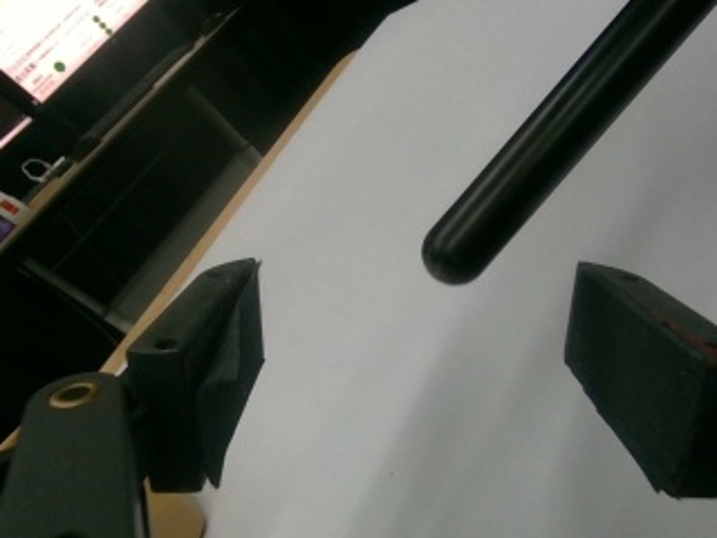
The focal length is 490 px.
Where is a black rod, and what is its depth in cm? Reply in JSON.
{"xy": [653, 25], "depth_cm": 7.9}
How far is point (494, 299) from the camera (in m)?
0.197
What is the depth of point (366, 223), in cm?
29.6
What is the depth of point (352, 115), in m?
0.429
